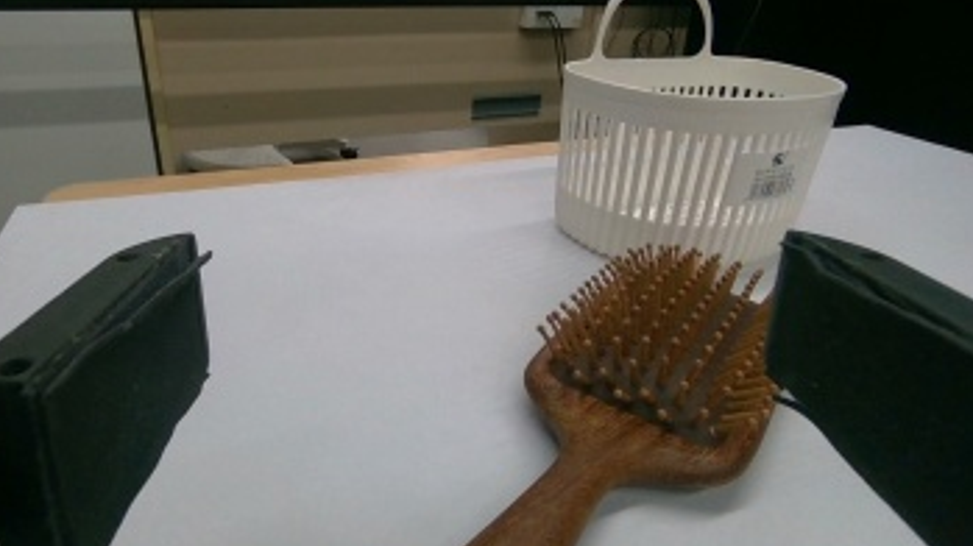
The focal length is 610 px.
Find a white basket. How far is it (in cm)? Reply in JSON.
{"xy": [695, 132], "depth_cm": 30.3}
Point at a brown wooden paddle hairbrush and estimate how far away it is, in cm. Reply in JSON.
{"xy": [650, 385], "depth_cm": 21.4}
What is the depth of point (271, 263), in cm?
33.8
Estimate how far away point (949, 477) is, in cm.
6.5
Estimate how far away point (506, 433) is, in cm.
22.4
